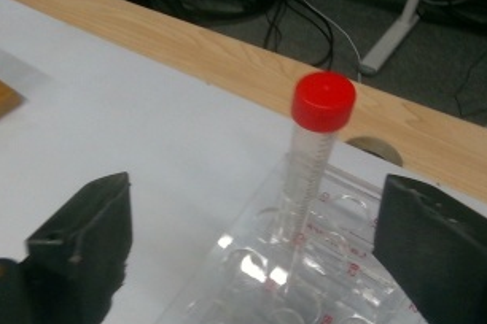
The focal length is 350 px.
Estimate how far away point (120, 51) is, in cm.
35.4
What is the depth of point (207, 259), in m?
0.215
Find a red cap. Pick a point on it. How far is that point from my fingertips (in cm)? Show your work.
Where the fingertips would meet: pixel (246, 196), depth ≈ 11.2 cm
Red cap: pixel (323, 100), depth ≈ 11.3 cm
Ahead = object depth − fingertip depth = 11.3 − 11.2 = 0.1 cm
Right of the fingertips ≈ 2.5 cm
Down from the fingertips ≈ -3.1 cm
Straight-line distance = √(ahead² + right² + down²) = √(0.1² + 2.5² + (-3.1)²) = 4.0 cm
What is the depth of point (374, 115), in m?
0.308
